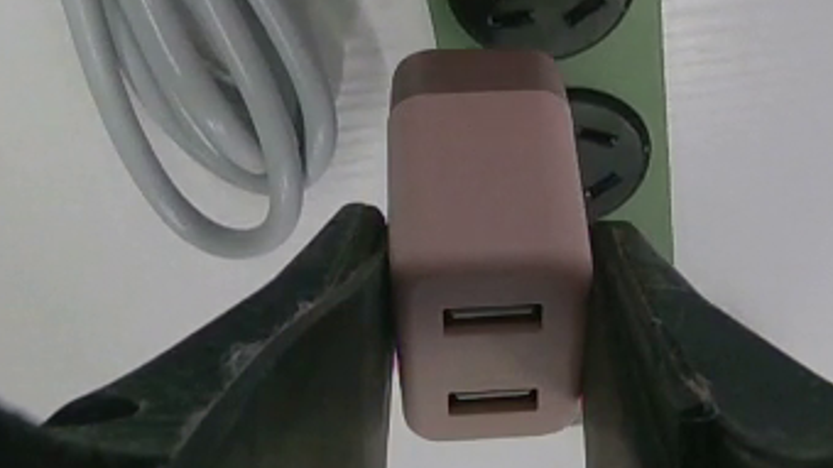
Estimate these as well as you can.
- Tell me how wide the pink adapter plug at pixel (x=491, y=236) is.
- That'd be about 2.4 cm.
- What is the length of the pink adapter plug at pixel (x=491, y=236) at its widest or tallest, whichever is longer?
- around 5.3 cm
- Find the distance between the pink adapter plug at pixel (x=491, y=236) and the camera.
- 11.8 cm.
